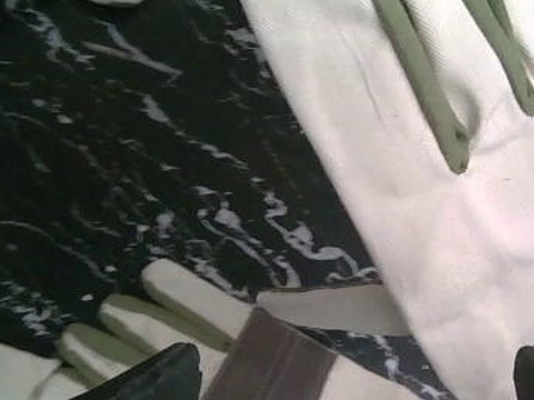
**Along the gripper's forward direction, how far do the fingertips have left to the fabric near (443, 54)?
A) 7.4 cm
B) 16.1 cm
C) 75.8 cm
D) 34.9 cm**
A)

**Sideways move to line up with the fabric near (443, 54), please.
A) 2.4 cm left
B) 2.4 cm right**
B)

